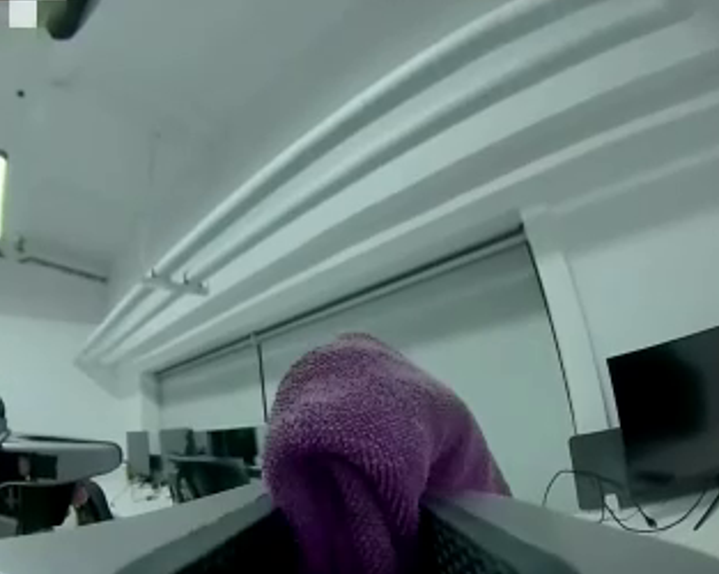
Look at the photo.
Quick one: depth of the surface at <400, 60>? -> 1.581 meters
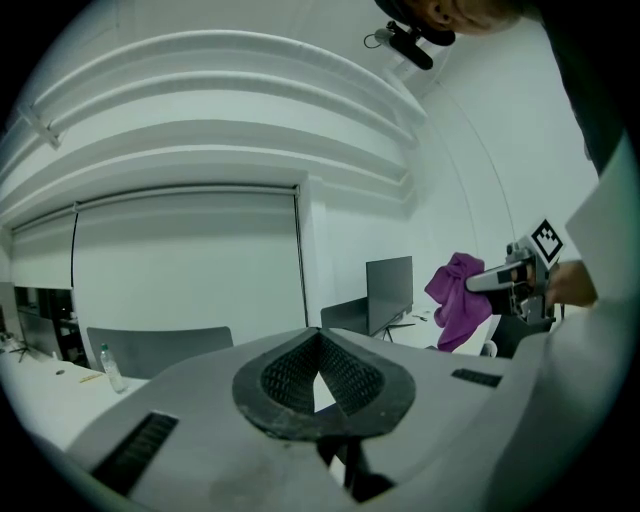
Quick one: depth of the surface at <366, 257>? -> 0.998 meters
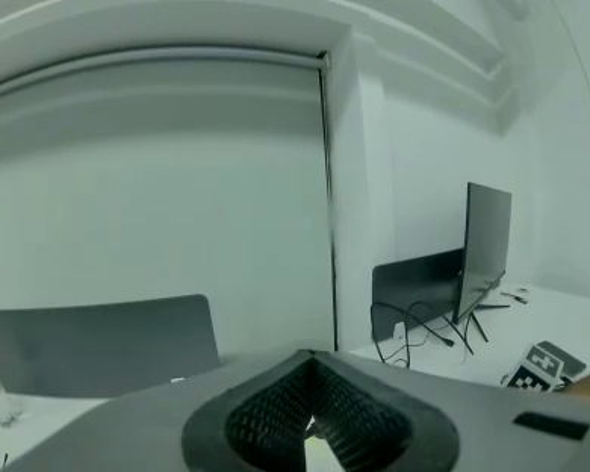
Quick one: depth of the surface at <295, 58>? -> 0.728 meters
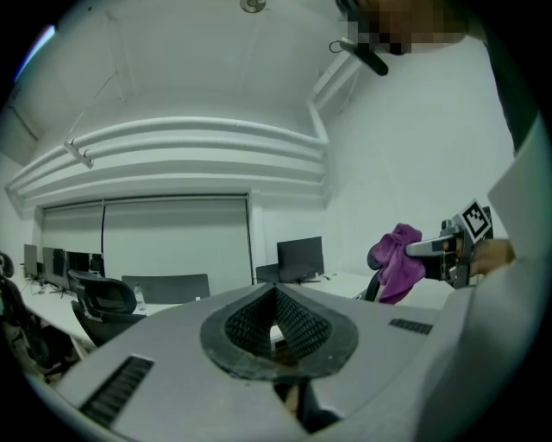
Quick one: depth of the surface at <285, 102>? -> 1.671 meters
